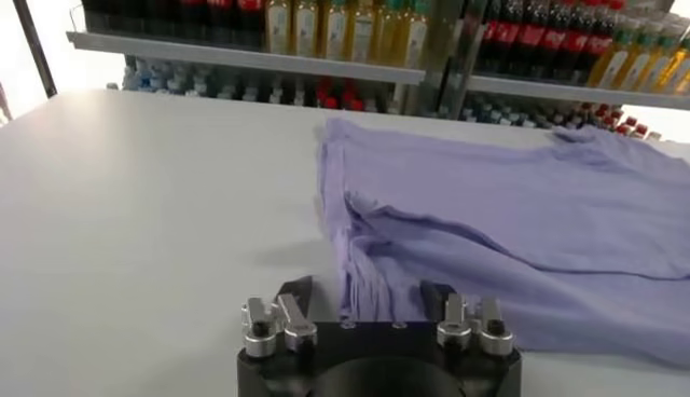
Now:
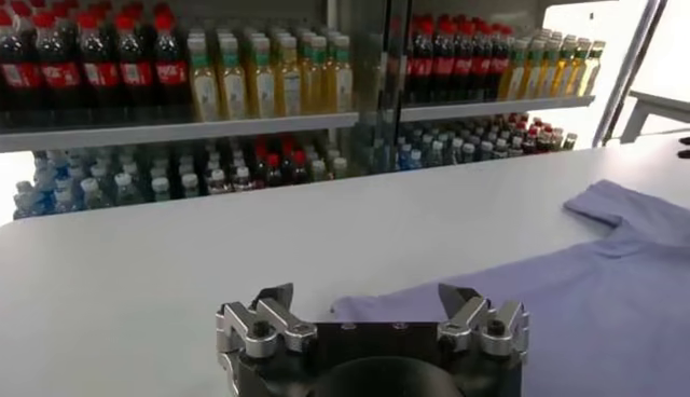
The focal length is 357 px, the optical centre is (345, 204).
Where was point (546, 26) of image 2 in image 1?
[673, 11]
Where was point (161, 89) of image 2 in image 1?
[237, 12]
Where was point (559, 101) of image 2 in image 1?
[666, 100]
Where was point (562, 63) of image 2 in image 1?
[681, 54]
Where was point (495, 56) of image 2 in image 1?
[595, 34]
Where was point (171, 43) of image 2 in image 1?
out of view
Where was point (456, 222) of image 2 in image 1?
[479, 171]
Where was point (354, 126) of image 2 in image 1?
[418, 86]
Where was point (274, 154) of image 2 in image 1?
[333, 99]
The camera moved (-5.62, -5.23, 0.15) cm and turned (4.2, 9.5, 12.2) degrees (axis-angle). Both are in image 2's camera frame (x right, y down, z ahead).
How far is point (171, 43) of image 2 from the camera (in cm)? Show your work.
Match in image 1: out of view, so can't triangulate
Estimated depth ≈ 80.1 cm
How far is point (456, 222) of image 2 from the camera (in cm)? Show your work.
Match in image 1: (479, 171)
Lens distortion: small
Corrected for the turn = (479, 171) rotated by (-4.2, -9.5, -12.2) degrees = (408, 178)
Parallax in x = 408 − 456 = -48 px
Pixels from centre = 408 − 345 = 63 px
Depth = (focal length × move right − pixels from centre × move ahead) ÷ parallax = (357 × (-5.62) − 63 × 0.15) ÷ (-48) = (-2006.34 − 9.45) ÷ (-48) = -2015.79 ÷ (-48) = 42.0 cm
